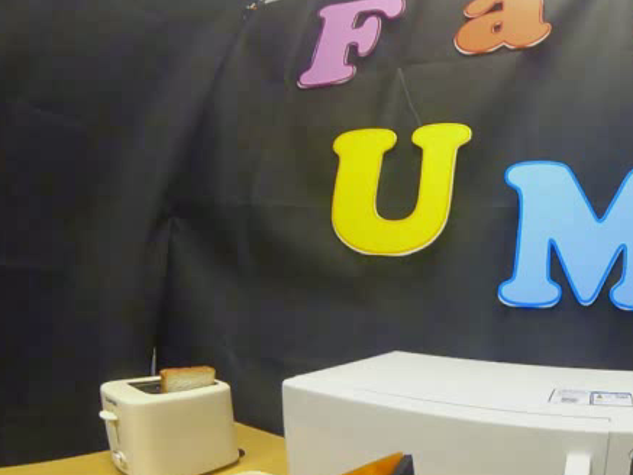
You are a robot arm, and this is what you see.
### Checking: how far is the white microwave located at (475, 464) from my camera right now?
About 34.8 centimetres from the camera.

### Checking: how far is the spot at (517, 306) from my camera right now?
About 77.7 centimetres from the camera.

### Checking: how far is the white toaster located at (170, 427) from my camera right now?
About 65.4 centimetres from the camera.

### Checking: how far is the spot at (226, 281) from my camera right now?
About 114.5 centimetres from the camera.

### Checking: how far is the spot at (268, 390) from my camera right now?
About 102.1 centimetres from the camera.

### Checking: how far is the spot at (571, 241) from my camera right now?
About 74.8 centimetres from the camera.

